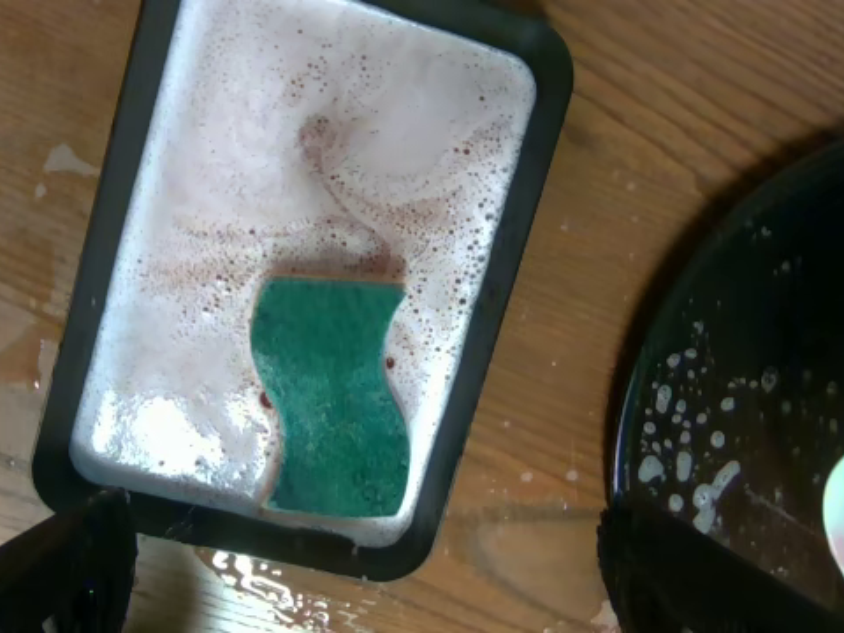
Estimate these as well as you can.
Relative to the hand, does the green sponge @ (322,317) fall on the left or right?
left
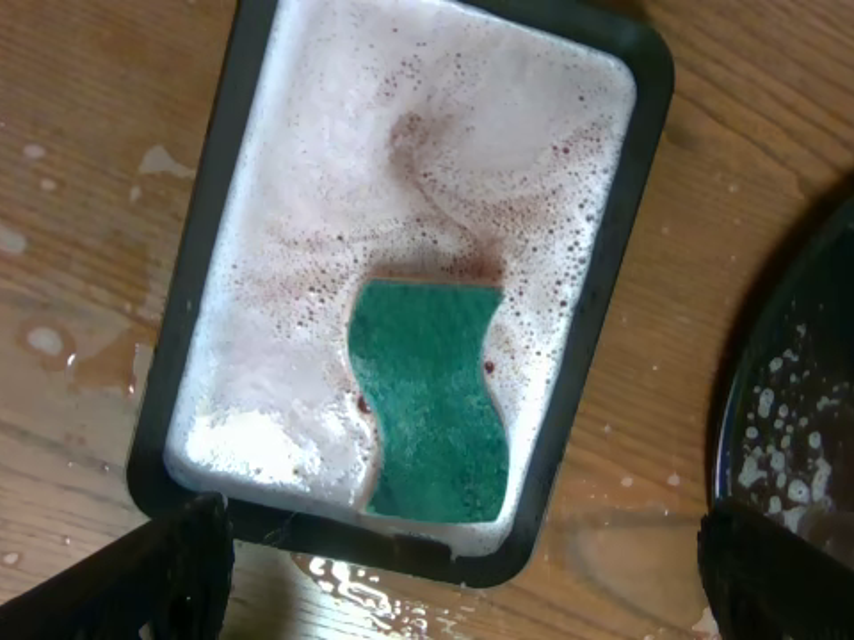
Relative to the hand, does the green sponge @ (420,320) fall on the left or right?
left
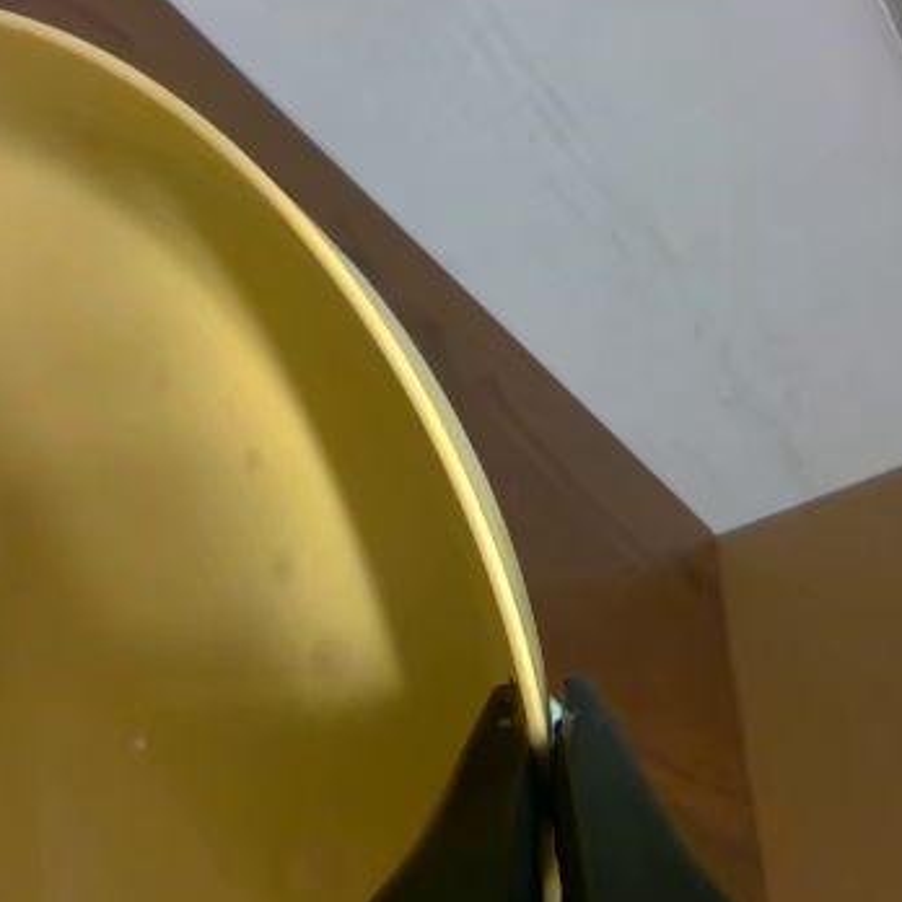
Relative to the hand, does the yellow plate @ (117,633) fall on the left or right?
left
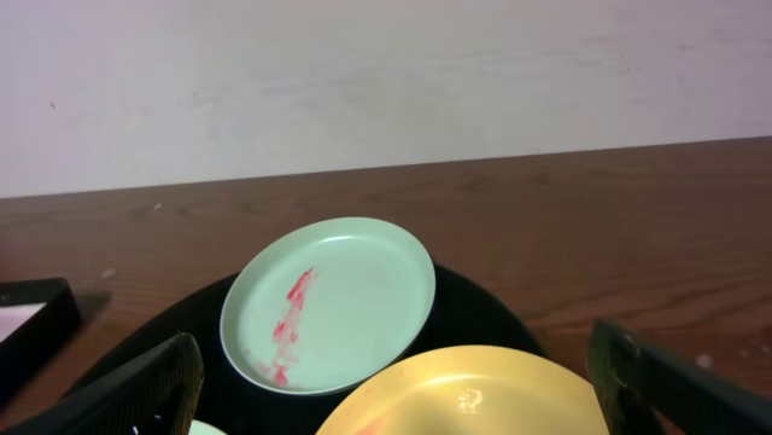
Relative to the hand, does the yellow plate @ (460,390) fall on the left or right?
right
